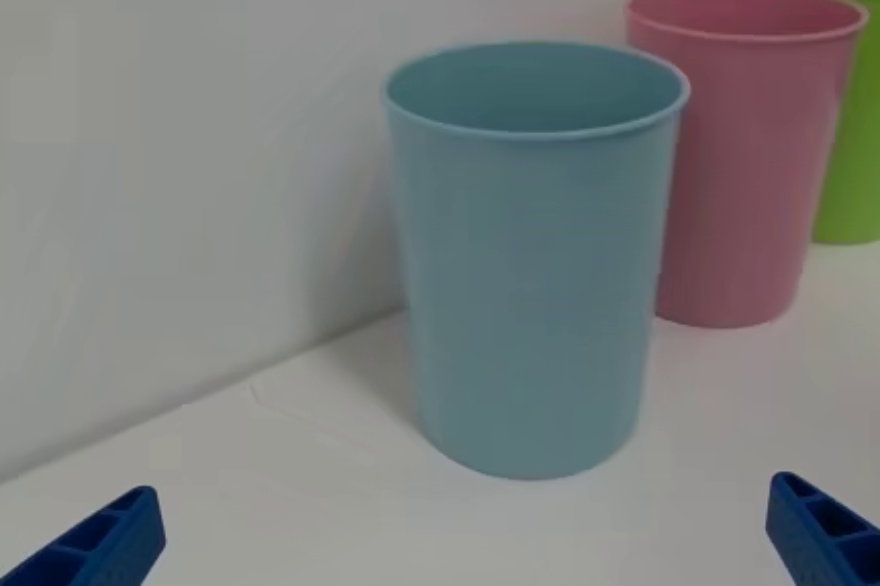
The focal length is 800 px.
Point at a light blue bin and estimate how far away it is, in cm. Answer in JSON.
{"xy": [527, 272], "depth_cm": 40.5}
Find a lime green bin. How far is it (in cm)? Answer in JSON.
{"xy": [874, 101], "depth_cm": 64.1}
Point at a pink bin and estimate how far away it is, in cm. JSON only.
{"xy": [734, 164], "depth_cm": 54.8}
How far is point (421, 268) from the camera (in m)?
0.437
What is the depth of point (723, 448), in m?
0.503
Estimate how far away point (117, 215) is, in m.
0.479
